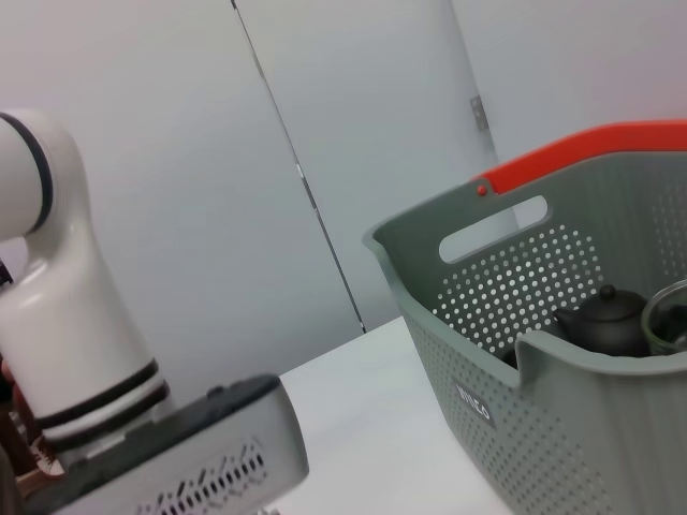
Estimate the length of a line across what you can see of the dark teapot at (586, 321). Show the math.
Real span ≈ 7.2 cm
Endpoints: (558, 321), (640, 321)
Span in the image = 640 - 558 = 82 px
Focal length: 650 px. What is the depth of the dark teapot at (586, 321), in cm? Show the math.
Depth = focal length · real span / span in the image = 650 · 7.2 / 82 = 57.1 cm
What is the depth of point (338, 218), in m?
0.878
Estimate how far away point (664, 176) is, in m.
0.547
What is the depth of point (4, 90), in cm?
77.6
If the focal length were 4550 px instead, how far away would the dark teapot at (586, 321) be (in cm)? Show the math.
Depth = focal length · real span / span in the image = 4550 · 7.2 / 82 = 399.5 cm
